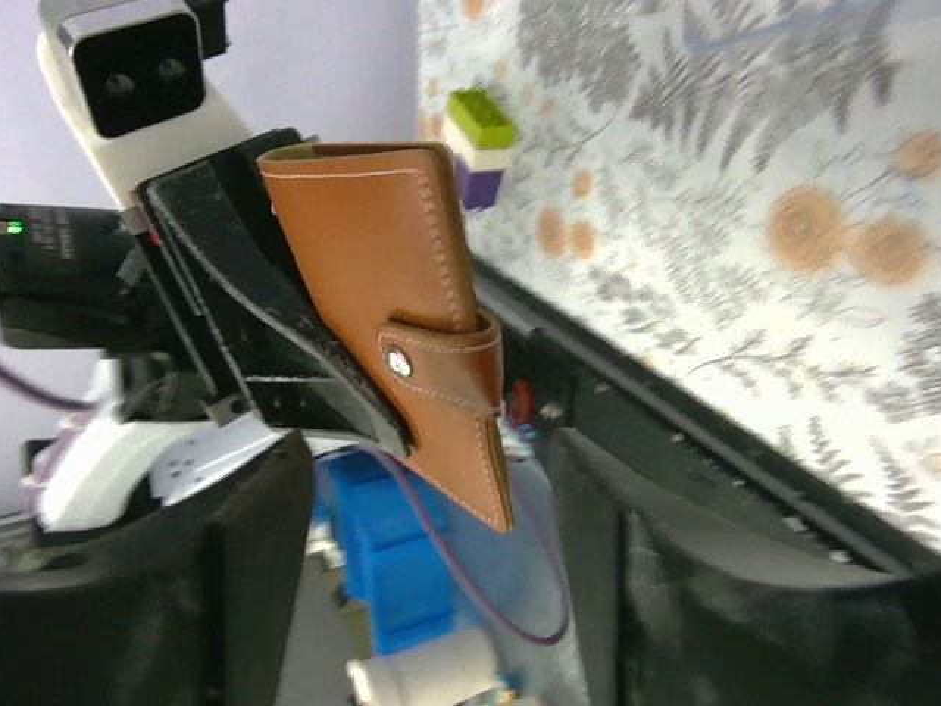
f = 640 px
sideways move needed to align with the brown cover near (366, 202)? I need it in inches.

0.6 in left

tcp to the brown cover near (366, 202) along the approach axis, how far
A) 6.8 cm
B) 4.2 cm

B

